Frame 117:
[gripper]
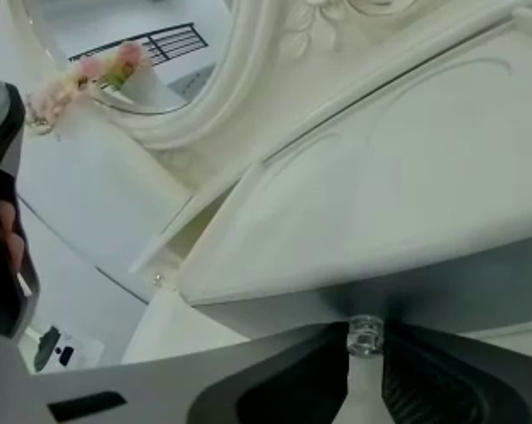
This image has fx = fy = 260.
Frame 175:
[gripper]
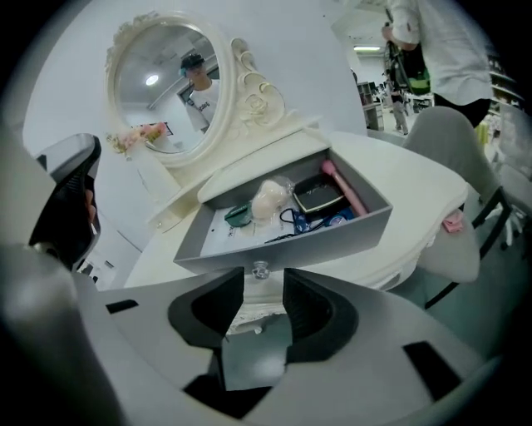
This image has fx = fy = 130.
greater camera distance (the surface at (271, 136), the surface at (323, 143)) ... The surface at (271, 136).
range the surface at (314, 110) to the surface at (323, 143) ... 31 cm.
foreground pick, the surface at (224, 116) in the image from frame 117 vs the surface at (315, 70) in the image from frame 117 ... The surface at (315, 70) in the image from frame 117.
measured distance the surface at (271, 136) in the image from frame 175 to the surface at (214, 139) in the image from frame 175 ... 19 cm.
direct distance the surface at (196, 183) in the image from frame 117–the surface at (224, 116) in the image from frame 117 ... 15 cm.
